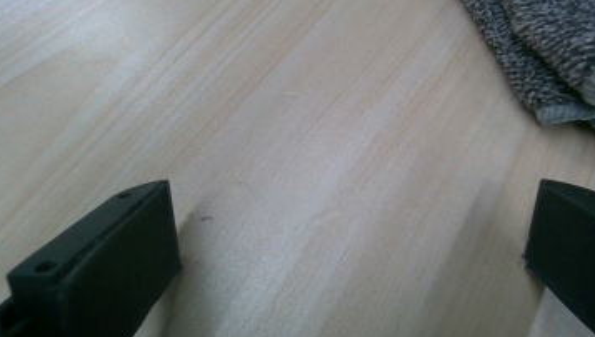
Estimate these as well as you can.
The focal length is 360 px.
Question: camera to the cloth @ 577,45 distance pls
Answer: It's 0.097 metres away.

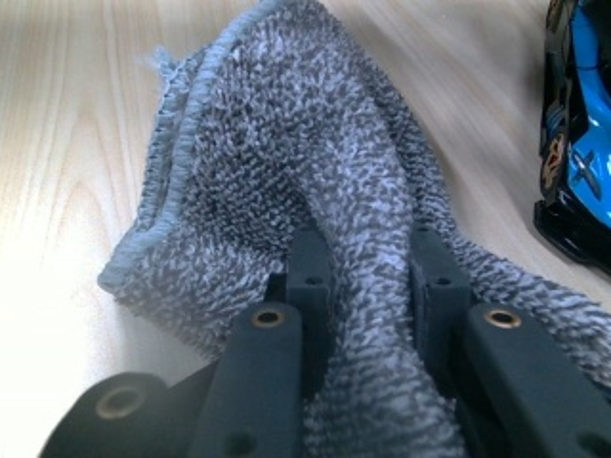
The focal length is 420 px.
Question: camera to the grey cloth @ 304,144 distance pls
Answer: It's 0.089 metres away.

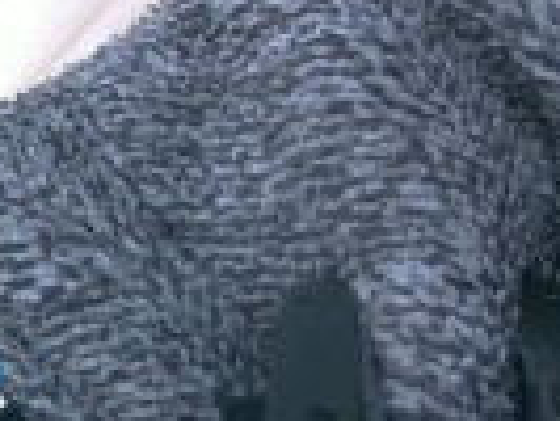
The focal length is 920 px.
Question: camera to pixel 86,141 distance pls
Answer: It's 0.114 metres away.

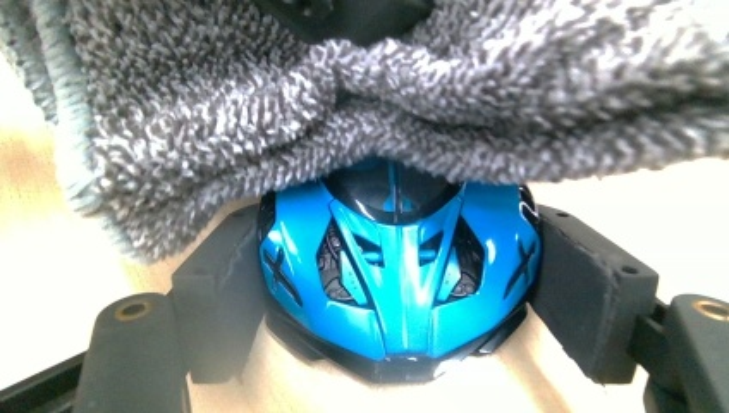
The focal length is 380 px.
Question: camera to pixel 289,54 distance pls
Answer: It's 0.078 metres away.

